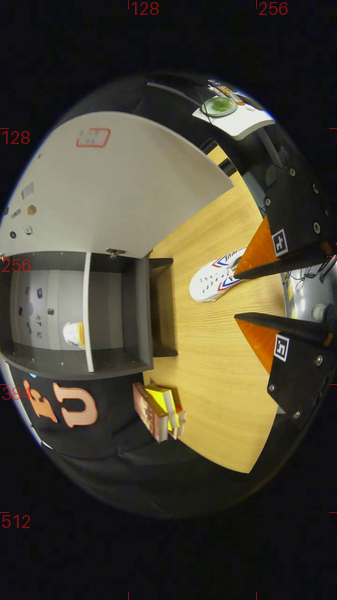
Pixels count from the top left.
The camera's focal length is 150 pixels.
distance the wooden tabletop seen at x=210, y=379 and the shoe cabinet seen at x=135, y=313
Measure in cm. Around 32.8 cm
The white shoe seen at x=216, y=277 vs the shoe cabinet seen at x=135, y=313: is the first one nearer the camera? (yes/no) Yes
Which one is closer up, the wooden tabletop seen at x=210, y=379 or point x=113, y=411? The wooden tabletop seen at x=210, y=379
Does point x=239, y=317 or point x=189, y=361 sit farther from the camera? Point x=189, y=361
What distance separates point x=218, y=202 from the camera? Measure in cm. Around 31.9 cm
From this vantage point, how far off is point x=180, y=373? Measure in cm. Around 45.6 cm
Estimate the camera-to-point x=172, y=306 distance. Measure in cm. Around 48.7 cm
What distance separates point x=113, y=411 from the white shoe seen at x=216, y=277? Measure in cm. Around 81.1 cm
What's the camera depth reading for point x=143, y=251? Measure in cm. Around 41.1 cm
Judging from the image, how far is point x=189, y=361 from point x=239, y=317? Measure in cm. Around 33.5 cm
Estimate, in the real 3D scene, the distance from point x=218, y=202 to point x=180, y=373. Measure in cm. Around 51.7 cm
